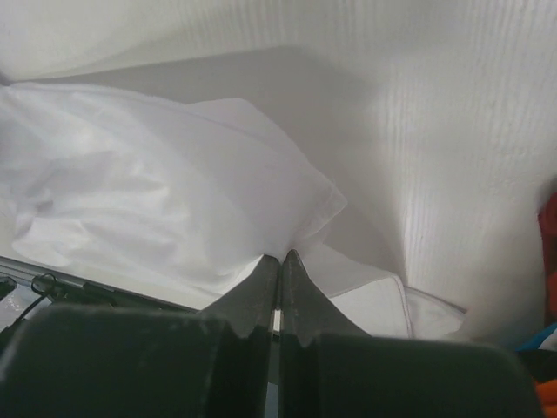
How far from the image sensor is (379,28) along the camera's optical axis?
0.564 ft

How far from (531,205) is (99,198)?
36.5 cm

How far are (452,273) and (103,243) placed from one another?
373 millimetres

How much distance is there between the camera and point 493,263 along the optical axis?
247mm

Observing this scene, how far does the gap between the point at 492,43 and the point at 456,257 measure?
151 millimetres

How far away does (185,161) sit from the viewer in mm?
270

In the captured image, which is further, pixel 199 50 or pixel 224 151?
pixel 224 151

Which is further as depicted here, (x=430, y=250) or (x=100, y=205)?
(x=100, y=205)

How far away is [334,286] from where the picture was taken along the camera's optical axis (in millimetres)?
319

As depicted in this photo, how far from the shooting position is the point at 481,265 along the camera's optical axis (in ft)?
0.826

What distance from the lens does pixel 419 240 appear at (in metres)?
0.254

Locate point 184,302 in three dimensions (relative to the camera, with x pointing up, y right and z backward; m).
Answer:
(-0.120, -0.127, -0.456)

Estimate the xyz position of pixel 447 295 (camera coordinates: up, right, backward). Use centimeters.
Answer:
(-6.9, 14.3, -28.6)

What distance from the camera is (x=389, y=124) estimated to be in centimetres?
20.3

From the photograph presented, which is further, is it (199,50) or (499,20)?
(199,50)

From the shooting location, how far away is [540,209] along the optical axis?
208mm
